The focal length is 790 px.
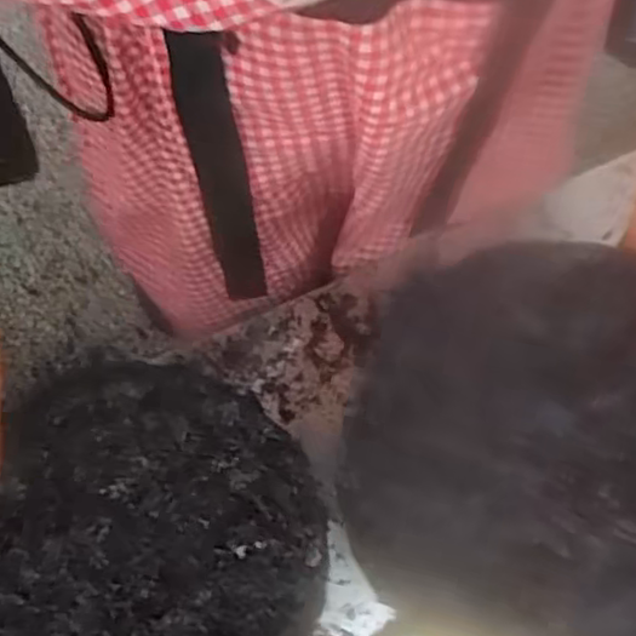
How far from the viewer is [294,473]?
455 millimetres

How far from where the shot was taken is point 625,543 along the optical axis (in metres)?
0.33

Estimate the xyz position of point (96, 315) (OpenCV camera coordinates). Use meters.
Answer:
(-0.362, -0.001, 1.281)

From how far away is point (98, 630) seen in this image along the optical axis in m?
0.42

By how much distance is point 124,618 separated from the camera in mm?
424

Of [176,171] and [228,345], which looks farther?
[228,345]

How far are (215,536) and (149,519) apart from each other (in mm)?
39

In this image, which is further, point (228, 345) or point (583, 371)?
point (228, 345)

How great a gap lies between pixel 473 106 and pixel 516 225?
0.577 feet

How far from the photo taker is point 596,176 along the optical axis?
0.62 meters

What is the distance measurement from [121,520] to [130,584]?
3.7cm

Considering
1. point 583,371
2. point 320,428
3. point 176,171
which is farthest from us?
point 320,428

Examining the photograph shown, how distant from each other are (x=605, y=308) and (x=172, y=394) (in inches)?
9.66

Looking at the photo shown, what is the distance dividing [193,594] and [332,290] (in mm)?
255

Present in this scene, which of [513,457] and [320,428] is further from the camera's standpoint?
[320,428]

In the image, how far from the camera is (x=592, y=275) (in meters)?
0.35

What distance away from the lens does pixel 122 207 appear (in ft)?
1.99

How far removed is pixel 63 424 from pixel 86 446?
20 mm

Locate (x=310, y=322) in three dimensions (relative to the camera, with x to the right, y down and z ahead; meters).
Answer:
(-0.006, 0.005, 0.592)

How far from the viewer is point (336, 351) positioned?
585 millimetres

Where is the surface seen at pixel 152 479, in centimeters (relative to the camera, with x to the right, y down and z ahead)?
(-9.7, 9.4, 44.8)

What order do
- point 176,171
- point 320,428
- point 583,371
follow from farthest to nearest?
point 320,428 → point 176,171 → point 583,371

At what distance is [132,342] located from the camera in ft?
4.21
